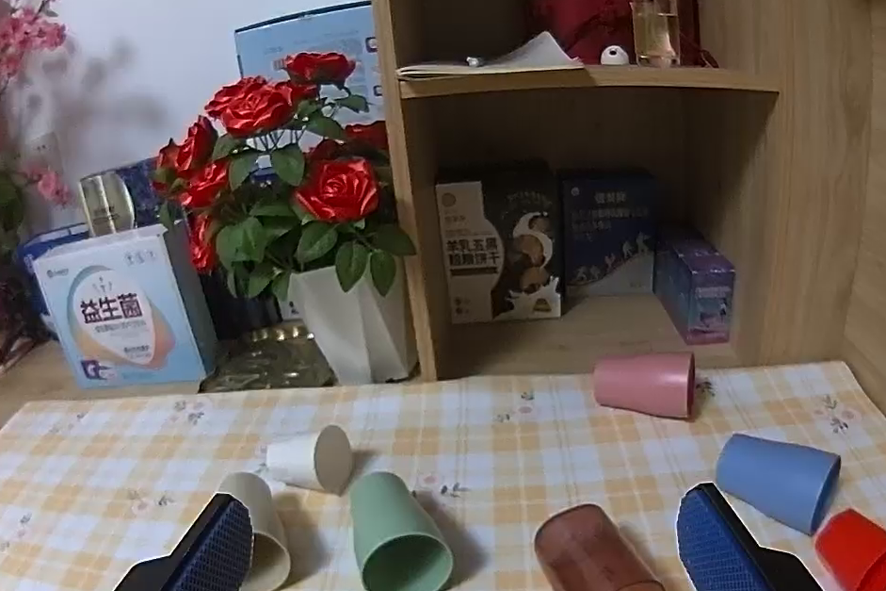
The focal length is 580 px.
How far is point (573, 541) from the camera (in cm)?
39.8
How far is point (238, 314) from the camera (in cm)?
94.1
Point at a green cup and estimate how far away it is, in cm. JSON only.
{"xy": [403, 557], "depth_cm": 46.9}
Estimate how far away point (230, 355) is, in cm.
90.3
